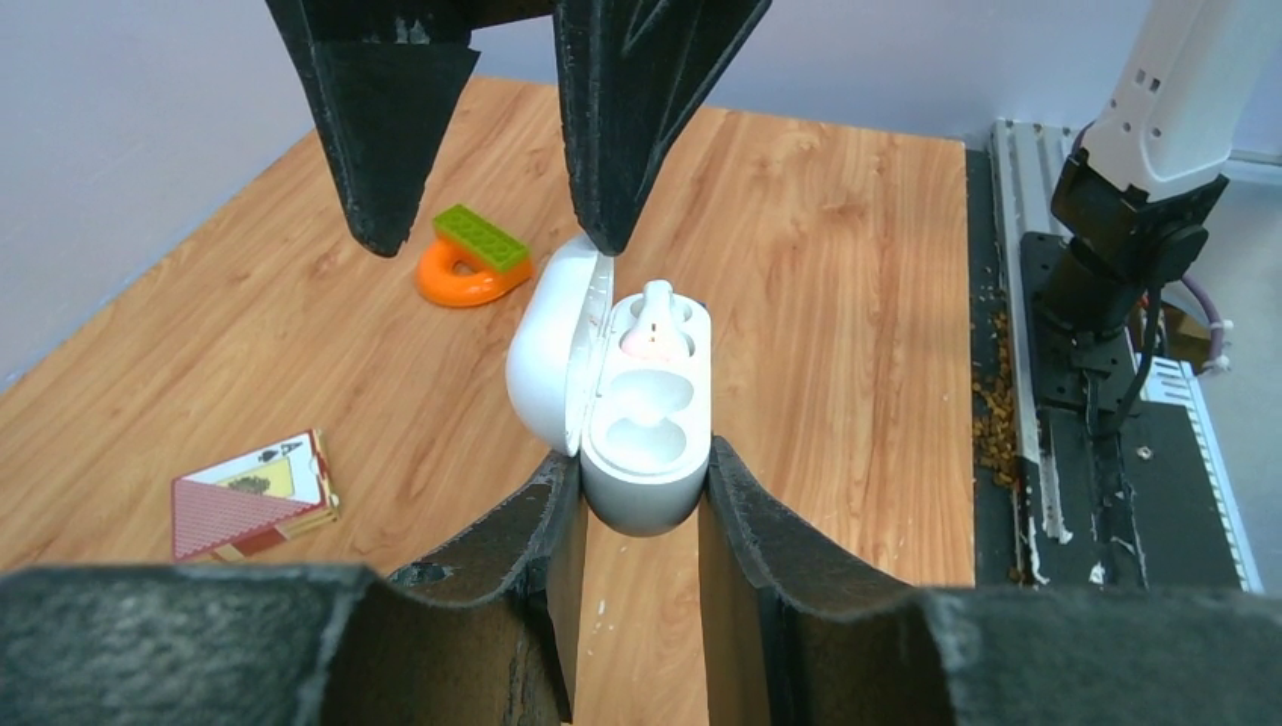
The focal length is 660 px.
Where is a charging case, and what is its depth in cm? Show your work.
Location: (616, 407)
Edges: (516, 331), (708, 448)
Size in the image = sqrt((708 - 516)^2 + (448 - 331)^2) = 225 px
Physical size: about 4.0 cm
Distance from the camera = focal length * physical size / size in the image = 660 * 4.0 / 225 = 11.7 cm
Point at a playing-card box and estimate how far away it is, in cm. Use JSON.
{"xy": [260, 498], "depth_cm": 41.1}
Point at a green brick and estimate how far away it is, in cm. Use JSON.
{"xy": [460, 226], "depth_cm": 56.7}
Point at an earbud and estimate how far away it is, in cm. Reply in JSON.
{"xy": [652, 341], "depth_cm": 13.1}
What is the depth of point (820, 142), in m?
0.706
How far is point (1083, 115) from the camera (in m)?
0.707
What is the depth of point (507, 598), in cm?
6.5
